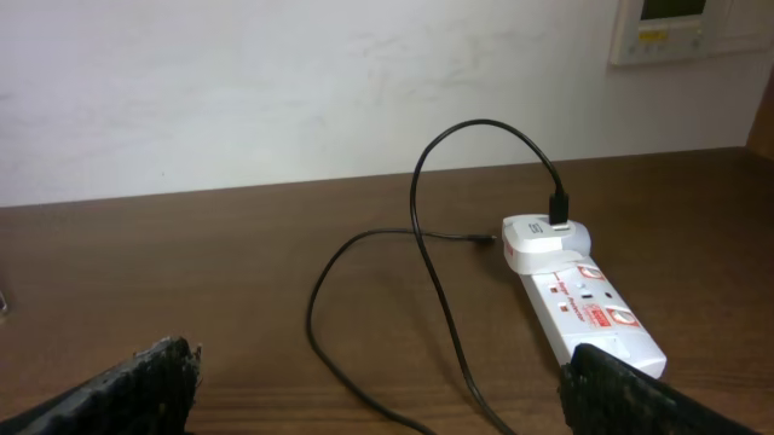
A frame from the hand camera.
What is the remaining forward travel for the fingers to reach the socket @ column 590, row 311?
~17.1 centimeters
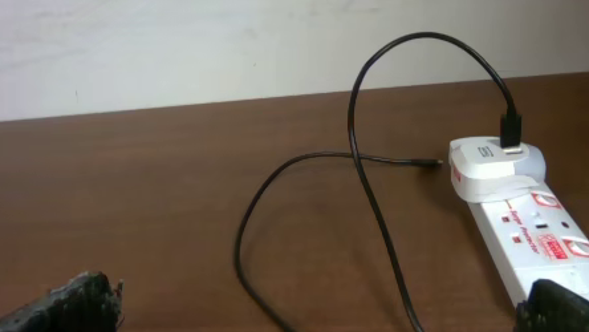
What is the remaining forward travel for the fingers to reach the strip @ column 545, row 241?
~17.3 centimeters
